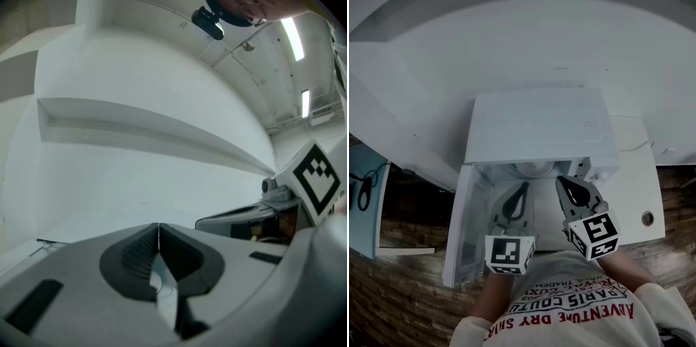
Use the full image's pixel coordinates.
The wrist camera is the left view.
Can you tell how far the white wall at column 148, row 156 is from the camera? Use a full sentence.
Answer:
The camera sees the white wall at column 148, row 156 at a depth of 22.0 inches.
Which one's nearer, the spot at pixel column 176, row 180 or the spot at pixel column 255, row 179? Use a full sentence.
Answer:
Between the spot at pixel column 255, row 179 and the spot at pixel column 176, row 180, the nearer to the camera turns out to be the spot at pixel column 176, row 180.
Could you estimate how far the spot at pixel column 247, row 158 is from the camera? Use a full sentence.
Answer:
The camera depth at the spot at pixel column 247, row 158 is 47.9 inches.
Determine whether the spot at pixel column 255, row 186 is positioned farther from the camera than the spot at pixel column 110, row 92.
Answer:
Yep
